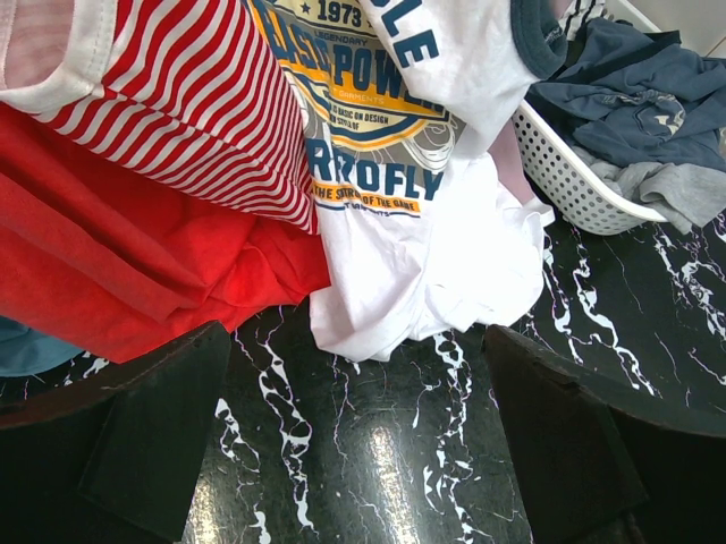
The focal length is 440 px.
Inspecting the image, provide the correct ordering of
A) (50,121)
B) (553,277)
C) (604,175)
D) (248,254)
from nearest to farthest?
(50,121), (248,254), (604,175), (553,277)

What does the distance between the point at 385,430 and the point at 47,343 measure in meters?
0.291

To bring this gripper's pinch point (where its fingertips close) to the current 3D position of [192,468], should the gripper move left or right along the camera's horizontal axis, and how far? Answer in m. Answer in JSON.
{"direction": "left", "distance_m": 0.044}

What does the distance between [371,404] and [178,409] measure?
30.0 centimetres

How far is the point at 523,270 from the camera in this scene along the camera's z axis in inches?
17.11

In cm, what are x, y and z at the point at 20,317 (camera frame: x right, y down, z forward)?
(-20.1, 2.4, 25.5)

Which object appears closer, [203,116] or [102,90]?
[102,90]

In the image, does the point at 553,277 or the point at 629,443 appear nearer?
the point at 629,443

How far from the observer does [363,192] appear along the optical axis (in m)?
0.348

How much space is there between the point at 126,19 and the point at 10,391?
13.45 inches

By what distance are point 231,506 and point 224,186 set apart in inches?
9.80

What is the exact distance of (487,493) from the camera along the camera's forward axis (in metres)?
0.376

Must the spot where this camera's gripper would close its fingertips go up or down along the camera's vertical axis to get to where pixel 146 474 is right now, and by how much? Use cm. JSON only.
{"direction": "down", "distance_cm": 2.2}

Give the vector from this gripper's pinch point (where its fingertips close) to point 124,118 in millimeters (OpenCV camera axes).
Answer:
(-100, -86, 36)

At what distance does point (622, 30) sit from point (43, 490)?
0.637 metres

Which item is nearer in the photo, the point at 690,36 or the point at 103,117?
the point at 103,117

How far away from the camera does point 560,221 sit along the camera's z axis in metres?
0.498

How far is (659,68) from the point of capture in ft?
1.532

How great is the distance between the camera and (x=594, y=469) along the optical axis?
0.082m

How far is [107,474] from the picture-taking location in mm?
78

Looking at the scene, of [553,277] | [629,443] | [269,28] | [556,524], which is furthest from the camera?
[553,277]

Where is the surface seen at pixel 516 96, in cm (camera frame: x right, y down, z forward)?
(10.4, -12.3, 30.2)

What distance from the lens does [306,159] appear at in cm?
29.2

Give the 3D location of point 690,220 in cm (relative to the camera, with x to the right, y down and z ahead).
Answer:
(30.1, -5.2, 40.4)

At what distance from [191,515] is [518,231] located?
1.264 feet

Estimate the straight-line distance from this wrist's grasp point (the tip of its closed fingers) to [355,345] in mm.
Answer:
211

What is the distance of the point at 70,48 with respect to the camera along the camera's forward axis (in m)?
0.144
